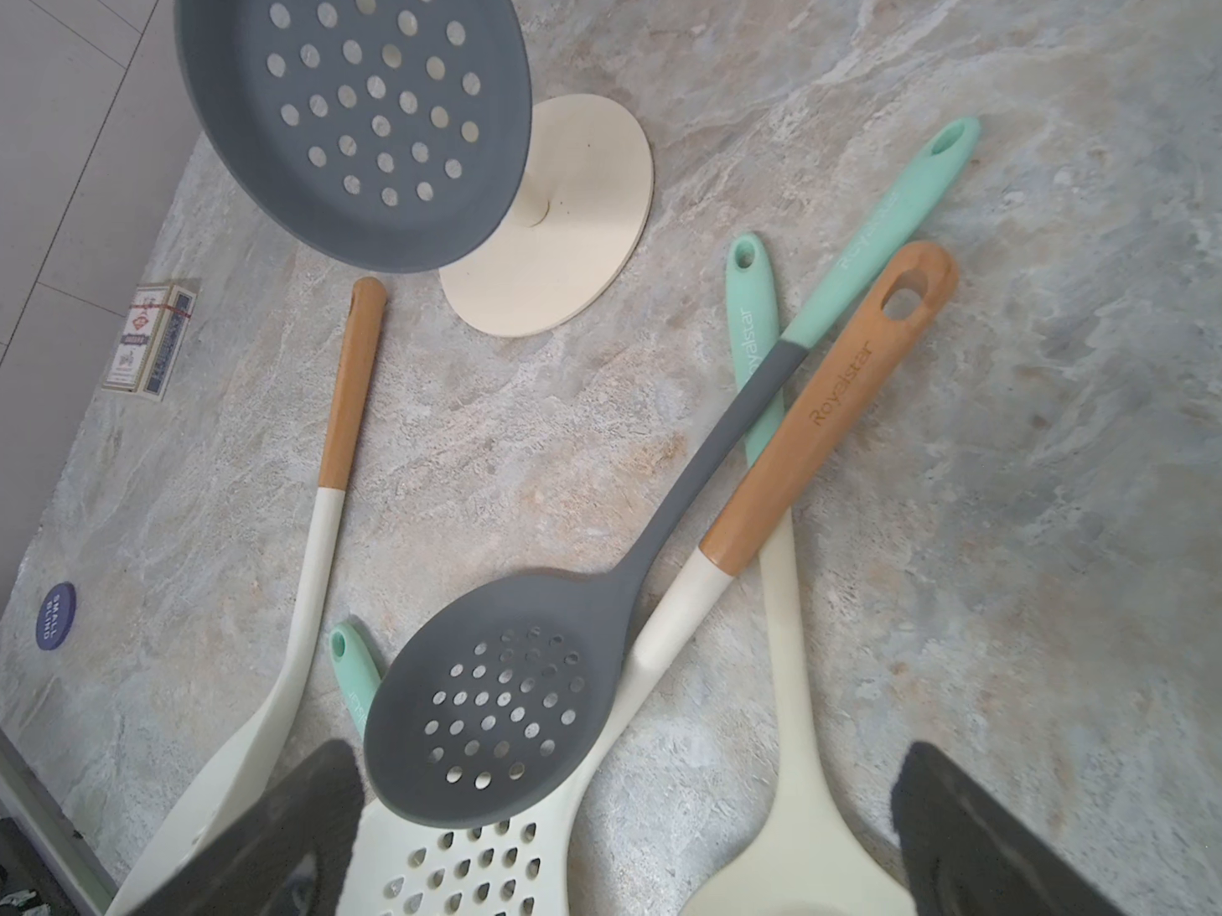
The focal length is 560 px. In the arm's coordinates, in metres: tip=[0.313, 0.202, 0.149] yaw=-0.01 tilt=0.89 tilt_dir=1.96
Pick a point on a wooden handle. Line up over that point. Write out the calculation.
Wooden handle: at (874, 341)
Spot straight below the gripper: (779, 705)
Offset right in the picture ≈ 0.048 m
Offset up in the picture ≈ 0.110 m
Picture right, in the arm's axes = (cos(yaw), sin(yaw)) = (cos(-0.01), sin(-0.01)) = (1.000, -0.010)
Picture up, in the arm's axes = (-sin(yaw), cos(yaw)) = (0.010, 1.000)
Move = offset right · picture right + offset up · picture up = 0.048 · (1.000, -0.010) + 0.110 · (0.010, 1.000) = (0.049, 0.110) m
Goal = tip + move = (0.313, 0.202) + (0.049, 0.110) = (0.362, 0.312) m
Length of the move = √(0.049² + 0.110²) = 0.120 m
Lined up before the move (within 0.02 m)? 0.120 ≥ 0.02, so no
